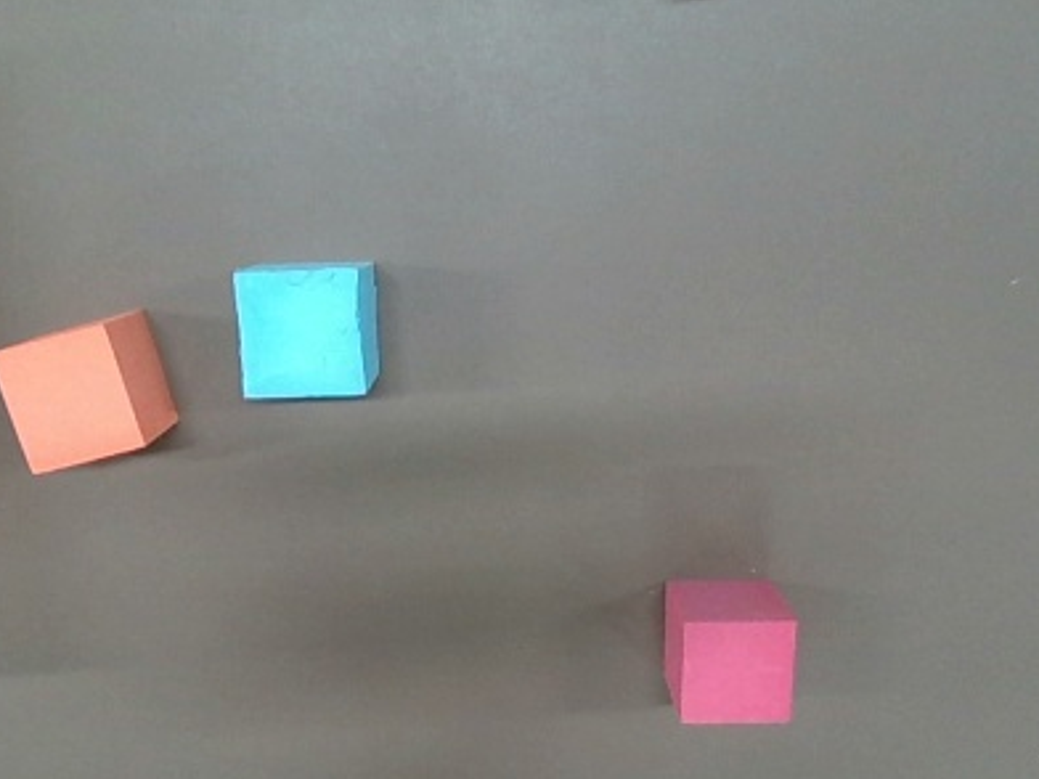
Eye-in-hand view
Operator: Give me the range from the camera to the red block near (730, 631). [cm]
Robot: around 53 centimeters
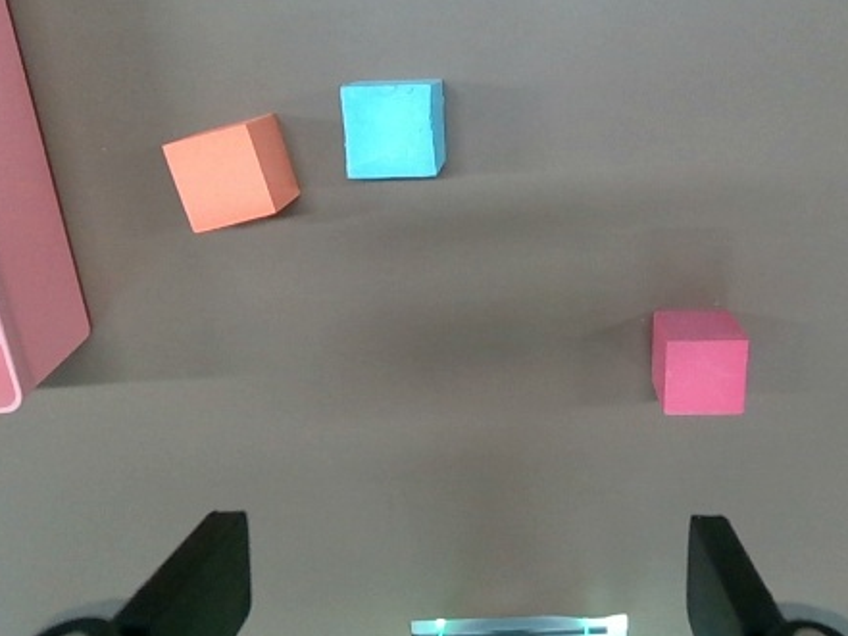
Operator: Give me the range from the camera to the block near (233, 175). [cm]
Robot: around 49 centimeters
